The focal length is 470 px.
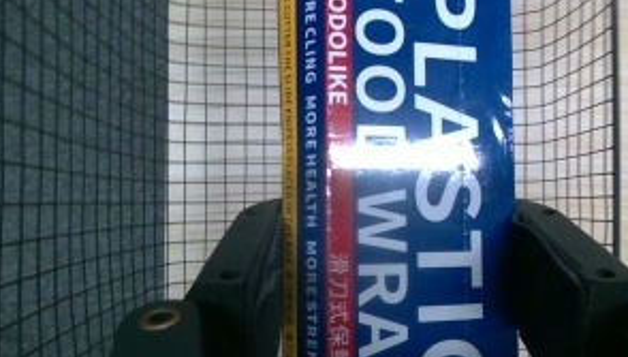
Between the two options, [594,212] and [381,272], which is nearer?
[381,272]

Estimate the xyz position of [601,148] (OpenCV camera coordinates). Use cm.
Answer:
(22.7, -2.4, 35.0)

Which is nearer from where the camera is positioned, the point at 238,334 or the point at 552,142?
the point at 238,334

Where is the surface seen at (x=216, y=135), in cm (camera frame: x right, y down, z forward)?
(-7.0, -3.1, 34.6)

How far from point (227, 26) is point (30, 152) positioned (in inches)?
23.66

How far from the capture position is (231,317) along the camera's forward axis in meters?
0.071

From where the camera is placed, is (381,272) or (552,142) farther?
(552,142)

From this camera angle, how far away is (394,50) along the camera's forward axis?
0.092 meters

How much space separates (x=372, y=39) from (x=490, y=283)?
0.175 feet

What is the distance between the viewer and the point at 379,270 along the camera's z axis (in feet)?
0.282

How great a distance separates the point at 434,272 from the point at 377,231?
0.046 ft

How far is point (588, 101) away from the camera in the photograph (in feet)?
1.148

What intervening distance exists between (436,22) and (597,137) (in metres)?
0.322

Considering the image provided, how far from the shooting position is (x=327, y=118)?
8.9 centimetres

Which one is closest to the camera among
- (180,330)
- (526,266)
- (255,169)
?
(180,330)

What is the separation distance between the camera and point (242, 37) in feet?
1.149

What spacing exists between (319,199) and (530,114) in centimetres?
31.4

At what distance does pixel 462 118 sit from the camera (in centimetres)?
9.3

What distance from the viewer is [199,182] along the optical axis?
1.127 ft

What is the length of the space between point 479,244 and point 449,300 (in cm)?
1.3

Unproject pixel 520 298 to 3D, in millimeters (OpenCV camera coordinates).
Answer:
(41, 24, 88)

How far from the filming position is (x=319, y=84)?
0.090 m

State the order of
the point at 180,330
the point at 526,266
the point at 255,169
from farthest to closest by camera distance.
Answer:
the point at 255,169, the point at 526,266, the point at 180,330
